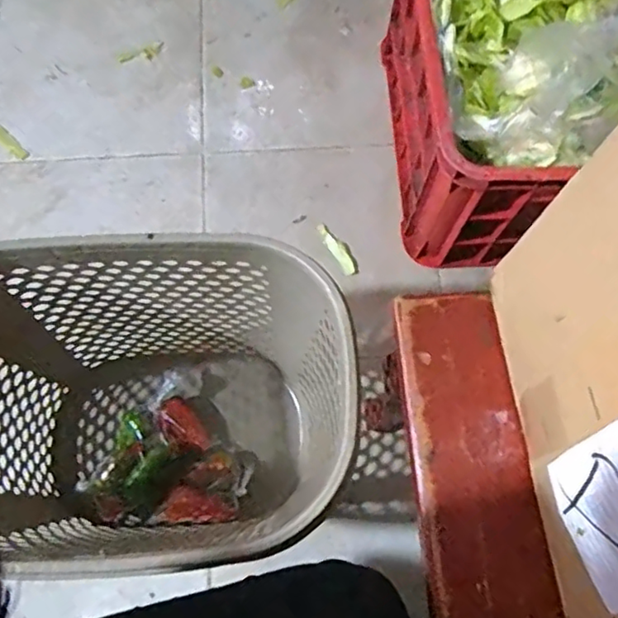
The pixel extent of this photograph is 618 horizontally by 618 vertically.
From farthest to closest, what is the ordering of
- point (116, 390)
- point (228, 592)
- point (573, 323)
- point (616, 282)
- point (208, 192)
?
point (208, 192)
point (116, 390)
point (228, 592)
point (573, 323)
point (616, 282)

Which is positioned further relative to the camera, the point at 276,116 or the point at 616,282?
the point at 276,116

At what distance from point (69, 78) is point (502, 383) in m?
0.971

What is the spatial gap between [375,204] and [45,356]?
0.577 metres

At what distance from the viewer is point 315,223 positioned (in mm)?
1052

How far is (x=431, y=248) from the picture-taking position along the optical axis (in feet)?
3.295

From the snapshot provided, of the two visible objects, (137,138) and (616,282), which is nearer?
(616,282)

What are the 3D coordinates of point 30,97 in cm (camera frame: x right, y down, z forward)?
(-50.5, -38.4, 110.0)

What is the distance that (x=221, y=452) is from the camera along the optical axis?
904 millimetres

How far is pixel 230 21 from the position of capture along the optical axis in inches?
46.88

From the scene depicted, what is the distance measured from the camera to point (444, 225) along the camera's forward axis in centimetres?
95.7

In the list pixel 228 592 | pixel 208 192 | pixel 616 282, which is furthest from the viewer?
pixel 208 192

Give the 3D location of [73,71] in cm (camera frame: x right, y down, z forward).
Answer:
(-43.0, -43.4, 111.0)

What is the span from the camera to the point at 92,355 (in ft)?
2.929

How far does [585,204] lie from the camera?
0.393 meters

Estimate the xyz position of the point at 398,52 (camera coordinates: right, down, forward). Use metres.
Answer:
(0.159, -0.455, 1.077)

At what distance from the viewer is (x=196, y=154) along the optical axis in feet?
3.599

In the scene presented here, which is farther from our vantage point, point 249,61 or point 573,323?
point 249,61

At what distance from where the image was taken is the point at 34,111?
1.101 meters

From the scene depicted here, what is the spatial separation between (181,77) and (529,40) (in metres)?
0.649

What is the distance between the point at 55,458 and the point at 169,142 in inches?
22.41

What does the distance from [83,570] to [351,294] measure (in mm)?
612

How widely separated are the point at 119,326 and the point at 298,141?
1.623 ft
